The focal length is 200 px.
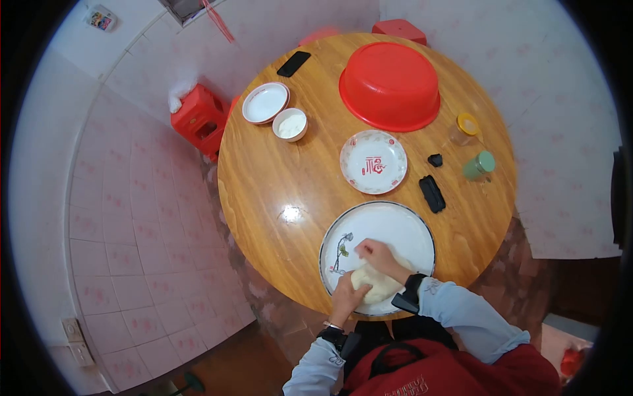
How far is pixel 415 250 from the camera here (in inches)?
21.13

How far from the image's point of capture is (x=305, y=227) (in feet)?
2.03

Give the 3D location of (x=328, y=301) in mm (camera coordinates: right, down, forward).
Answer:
(28, 318, 572)

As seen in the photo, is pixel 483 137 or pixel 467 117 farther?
pixel 483 137

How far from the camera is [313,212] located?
62.0 cm

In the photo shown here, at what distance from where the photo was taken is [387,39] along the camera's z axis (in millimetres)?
730

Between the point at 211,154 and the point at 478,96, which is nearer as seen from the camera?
the point at 478,96

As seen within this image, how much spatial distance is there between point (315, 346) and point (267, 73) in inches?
40.14

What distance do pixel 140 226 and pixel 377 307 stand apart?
1.20m

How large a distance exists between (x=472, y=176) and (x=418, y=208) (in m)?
0.25

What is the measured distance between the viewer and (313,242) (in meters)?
0.61

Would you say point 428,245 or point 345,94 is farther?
point 345,94

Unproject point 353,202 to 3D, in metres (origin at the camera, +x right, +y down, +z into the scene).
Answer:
(0.103, 0.012, 0.609)

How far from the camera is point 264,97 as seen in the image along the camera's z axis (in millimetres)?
702

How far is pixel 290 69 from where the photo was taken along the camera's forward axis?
0.73 meters

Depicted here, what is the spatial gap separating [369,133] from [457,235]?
0.44 meters

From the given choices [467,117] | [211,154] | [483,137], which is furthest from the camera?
[211,154]

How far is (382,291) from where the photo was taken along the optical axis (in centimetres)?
47.3

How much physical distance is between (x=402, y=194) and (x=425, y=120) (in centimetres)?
28.0

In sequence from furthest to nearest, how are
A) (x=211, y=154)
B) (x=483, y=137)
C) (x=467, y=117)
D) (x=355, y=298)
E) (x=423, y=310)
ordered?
(x=211, y=154) > (x=483, y=137) > (x=467, y=117) > (x=355, y=298) > (x=423, y=310)

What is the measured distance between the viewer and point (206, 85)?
125.5 centimetres

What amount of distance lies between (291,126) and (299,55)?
0.43 metres

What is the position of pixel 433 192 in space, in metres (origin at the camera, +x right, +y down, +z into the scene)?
(0.351, -0.018, 0.552)
